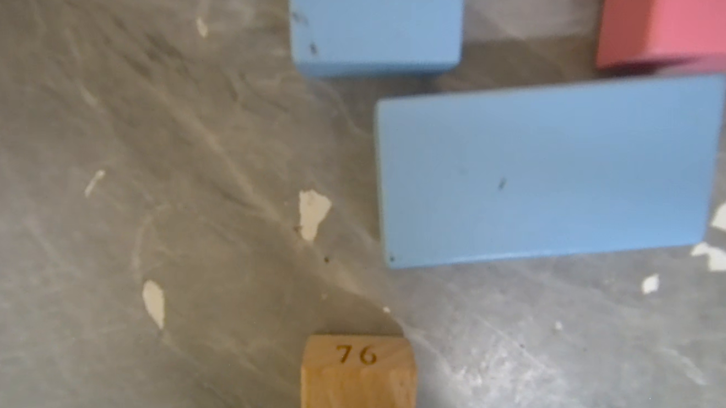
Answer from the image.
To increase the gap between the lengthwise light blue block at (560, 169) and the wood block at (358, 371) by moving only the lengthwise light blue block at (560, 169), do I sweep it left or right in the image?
Right.
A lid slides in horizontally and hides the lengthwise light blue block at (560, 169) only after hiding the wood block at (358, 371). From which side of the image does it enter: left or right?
Left.
